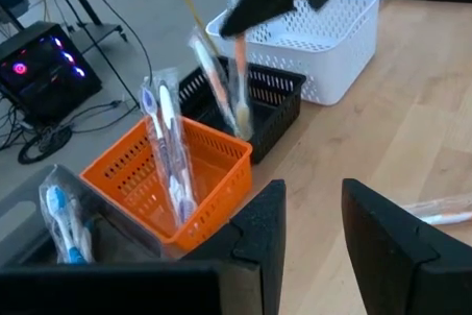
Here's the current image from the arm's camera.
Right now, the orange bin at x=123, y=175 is 0.313 m from the gripper tips.
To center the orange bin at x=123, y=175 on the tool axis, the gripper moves 0.181 m left and 0.114 m down.
